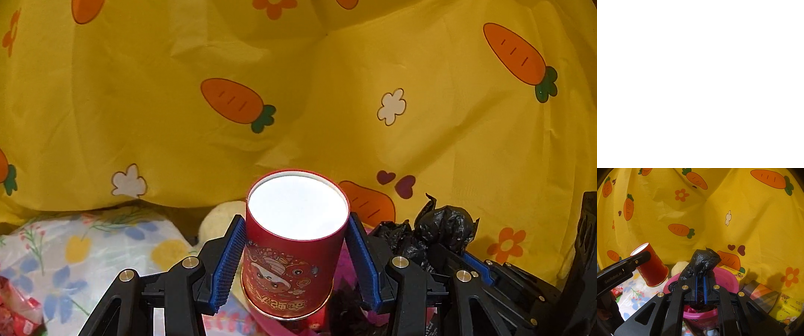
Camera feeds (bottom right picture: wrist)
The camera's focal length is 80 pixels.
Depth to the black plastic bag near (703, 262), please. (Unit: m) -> I'd estimate 0.105 m.
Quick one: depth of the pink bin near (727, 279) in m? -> 0.265 m from the camera.
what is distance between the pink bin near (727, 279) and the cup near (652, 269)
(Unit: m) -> Somewhere around 0.241 m.
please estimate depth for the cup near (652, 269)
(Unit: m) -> Roughly 0.138 m from the viewpoint.
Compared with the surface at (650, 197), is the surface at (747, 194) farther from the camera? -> no
